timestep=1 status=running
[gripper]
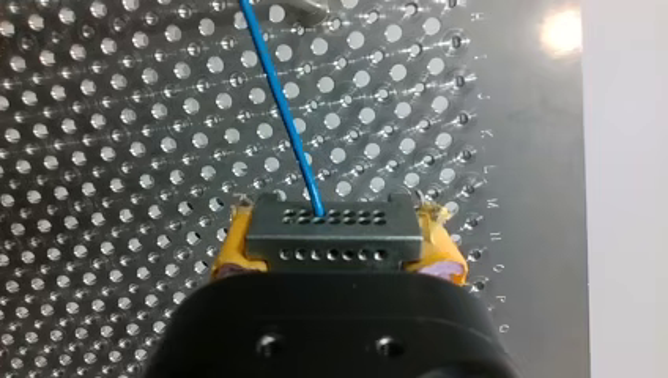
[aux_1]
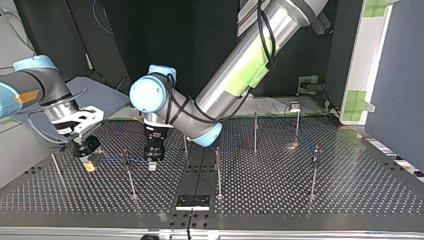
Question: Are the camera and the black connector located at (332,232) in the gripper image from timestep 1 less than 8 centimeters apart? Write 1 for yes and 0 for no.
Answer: 0

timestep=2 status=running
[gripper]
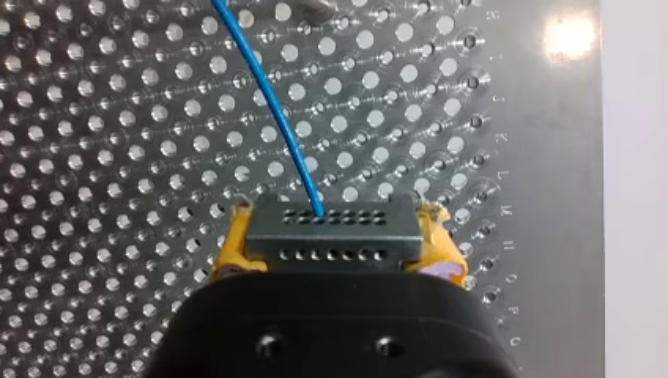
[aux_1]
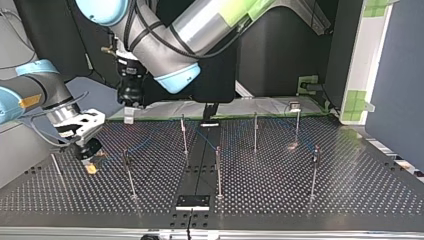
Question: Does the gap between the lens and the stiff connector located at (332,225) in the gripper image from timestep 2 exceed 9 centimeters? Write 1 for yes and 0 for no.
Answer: 1

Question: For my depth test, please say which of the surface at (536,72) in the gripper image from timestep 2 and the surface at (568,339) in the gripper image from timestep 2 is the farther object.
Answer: surface at (568,339) in the gripper image from timestep 2

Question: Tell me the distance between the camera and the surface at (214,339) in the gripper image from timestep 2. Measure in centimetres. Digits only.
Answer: 7.5

